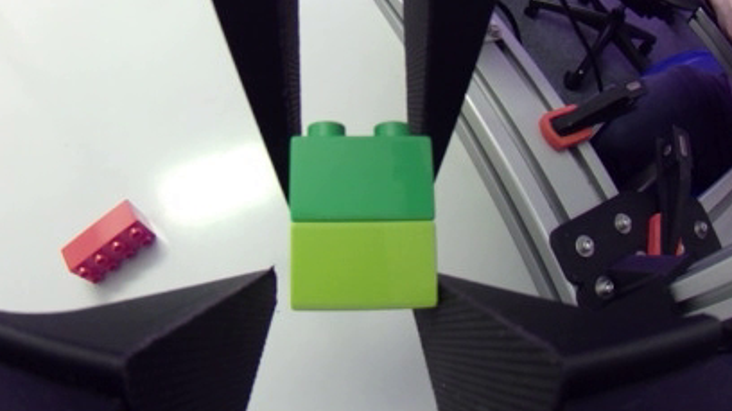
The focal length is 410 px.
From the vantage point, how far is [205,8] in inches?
13.94

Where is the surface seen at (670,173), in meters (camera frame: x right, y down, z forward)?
(0.223, -0.018, 0.237)

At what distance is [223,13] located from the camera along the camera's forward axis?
0.265ft

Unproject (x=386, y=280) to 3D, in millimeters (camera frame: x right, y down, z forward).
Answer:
(5, 17, 89)

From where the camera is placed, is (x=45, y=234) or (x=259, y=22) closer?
(x=259, y=22)

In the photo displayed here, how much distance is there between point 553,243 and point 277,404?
19.5cm

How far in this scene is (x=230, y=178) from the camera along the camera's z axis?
0.926 ft

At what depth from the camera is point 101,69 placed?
0.32 m

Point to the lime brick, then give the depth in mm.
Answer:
(359, 268), 89 mm

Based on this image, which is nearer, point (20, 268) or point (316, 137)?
point (316, 137)

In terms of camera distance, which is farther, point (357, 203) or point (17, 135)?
point (17, 135)

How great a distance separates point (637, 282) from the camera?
19.5 cm

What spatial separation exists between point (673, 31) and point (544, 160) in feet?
7.09

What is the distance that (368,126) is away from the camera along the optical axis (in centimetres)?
30.8

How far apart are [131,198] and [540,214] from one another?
28.7cm

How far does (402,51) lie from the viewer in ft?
1.12

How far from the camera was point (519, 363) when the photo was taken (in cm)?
6.4

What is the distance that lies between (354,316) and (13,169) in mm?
328

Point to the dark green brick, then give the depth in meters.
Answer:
[359, 176], 0.089 meters
